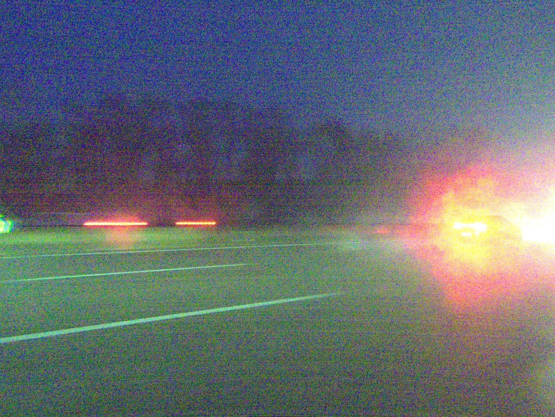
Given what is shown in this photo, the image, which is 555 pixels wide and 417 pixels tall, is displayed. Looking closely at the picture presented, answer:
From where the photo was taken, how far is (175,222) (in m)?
16.1

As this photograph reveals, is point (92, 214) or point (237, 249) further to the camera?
point (92, 214)

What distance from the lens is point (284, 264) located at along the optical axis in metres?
9.06

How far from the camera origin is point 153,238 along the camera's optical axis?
1288 centimetres

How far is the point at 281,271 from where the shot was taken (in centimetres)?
820

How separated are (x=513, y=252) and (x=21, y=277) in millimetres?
15116

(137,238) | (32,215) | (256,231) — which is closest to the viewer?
(32,215)

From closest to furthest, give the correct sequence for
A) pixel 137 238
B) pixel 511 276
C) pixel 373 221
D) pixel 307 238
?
1. pixel 511 276
2. pixel 137 238
3. pixel 307 238
4. pixel 373 221

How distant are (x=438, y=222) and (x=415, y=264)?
8573 millimetres

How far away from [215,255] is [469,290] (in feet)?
22.8

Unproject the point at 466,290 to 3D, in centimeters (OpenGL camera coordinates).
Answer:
(362, -150, -650)

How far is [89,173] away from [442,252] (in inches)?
2403

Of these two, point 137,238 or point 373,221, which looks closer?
point 137,238

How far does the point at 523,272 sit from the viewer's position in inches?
339

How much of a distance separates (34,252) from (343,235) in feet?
41.9

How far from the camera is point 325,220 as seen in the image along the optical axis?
20.8m

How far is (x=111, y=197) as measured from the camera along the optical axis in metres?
36.9

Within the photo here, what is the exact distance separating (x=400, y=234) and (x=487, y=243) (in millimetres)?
4650

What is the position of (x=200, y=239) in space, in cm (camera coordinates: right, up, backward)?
(-307, -119, -1368)

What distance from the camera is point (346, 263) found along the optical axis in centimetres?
930

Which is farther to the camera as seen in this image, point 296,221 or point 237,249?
point 296,221

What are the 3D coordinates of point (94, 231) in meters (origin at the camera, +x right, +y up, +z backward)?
(-6.39, -0.78, -11.99)

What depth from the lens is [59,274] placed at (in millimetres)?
7382
